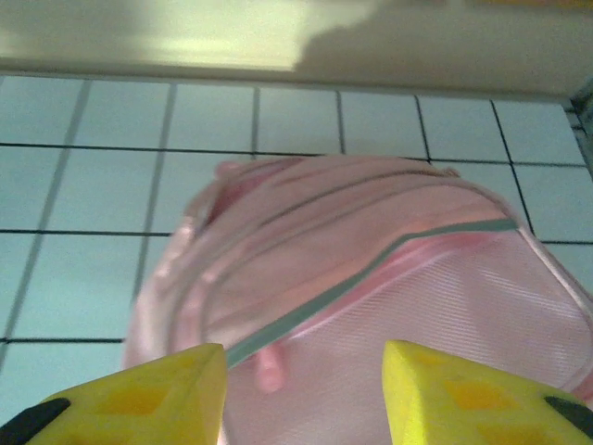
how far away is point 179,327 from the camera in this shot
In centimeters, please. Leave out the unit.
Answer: 21.7
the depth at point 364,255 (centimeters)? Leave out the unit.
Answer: 21.6
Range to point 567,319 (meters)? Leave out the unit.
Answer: 0.215
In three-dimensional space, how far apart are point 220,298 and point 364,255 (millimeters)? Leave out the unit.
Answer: 88
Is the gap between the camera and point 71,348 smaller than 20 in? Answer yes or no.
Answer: yes
